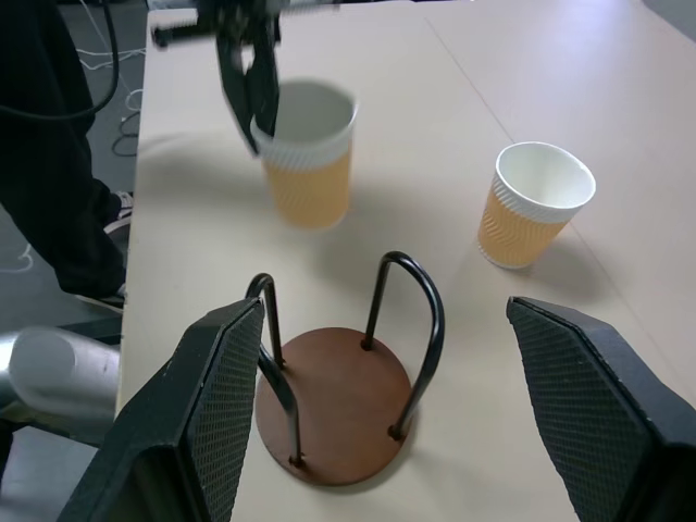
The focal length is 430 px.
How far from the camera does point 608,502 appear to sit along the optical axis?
0.07 m

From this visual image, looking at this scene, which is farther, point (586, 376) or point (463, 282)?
point (463, 282)

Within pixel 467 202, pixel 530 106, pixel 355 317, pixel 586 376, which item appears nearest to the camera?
pixel 586 376

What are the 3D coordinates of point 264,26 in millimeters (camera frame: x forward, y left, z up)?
(246, 44, 136)

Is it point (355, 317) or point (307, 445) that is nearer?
point (307, 445)

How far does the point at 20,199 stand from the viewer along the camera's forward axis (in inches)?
33.97

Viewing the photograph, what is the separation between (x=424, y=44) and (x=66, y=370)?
594 millimetres

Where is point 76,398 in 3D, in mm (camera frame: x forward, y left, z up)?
(429, 268, -139)

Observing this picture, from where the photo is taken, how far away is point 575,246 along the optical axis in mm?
387

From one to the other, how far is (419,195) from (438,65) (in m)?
0.25

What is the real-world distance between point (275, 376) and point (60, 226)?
1.00 meters

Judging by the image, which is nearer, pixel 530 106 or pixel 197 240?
pixel 197 240

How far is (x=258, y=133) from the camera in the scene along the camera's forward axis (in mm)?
260

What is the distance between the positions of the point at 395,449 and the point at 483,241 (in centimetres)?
19.1

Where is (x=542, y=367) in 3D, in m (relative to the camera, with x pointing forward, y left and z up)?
(0.089, -0.042, -0.022)

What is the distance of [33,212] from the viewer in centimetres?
90.1

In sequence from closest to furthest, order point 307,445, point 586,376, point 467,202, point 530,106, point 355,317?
point 586,376
point 307,445
point 355,317
point 467,202
point 530,106

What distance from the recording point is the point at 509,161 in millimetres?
338

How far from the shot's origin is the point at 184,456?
0.191 ft

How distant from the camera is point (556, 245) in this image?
38.6 centimetres

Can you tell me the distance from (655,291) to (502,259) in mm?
134

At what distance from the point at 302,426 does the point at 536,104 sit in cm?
47.1

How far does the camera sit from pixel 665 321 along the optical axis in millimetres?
346
